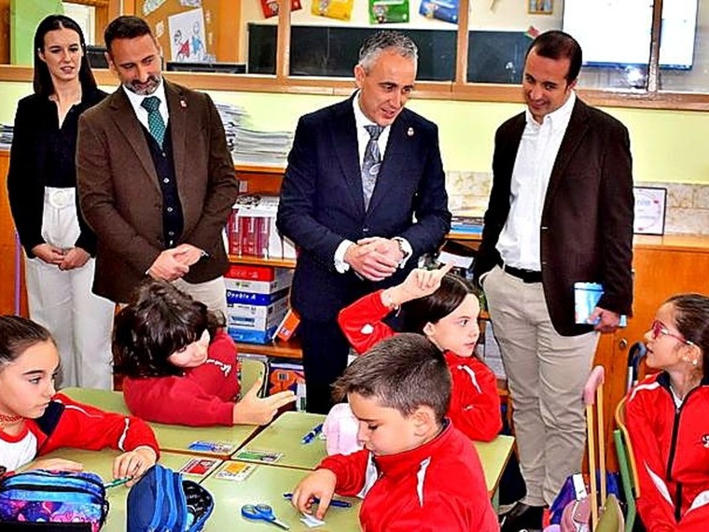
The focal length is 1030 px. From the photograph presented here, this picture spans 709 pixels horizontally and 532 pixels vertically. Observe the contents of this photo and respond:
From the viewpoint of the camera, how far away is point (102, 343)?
12.7ft

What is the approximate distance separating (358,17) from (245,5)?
0.60m

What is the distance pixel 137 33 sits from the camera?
3.31 meters

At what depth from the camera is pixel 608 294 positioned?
337cm

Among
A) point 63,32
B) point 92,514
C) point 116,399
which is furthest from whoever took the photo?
point 63,32

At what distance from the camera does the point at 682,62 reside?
4814mm

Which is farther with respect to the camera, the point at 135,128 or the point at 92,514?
the point at 135,128

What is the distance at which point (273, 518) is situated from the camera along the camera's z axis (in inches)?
86.1

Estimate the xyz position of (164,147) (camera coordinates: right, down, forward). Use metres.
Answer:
(-0.64, -0.40, 3.48)

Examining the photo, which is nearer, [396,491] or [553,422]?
[396,491]

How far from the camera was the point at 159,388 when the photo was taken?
2825 millimetres

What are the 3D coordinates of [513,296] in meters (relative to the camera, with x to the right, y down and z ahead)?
(0.55, 0.10, 3.54)

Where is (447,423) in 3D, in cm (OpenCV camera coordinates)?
(19, 33, 215)

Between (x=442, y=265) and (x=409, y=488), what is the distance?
2281mm

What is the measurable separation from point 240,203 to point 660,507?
8.13 ft

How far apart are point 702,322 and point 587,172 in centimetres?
68

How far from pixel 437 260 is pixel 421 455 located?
235 centimetres

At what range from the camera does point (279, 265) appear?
456cm

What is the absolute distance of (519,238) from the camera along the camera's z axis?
3.50 m

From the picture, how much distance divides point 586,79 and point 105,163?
2.31m

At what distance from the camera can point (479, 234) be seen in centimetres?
424

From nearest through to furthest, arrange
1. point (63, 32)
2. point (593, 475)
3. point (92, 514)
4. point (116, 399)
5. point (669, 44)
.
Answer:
1. point (92, 514)
2. point (593, 475)
3. point (116, 399)
4. point (63, 32)
5. point (669, 44)
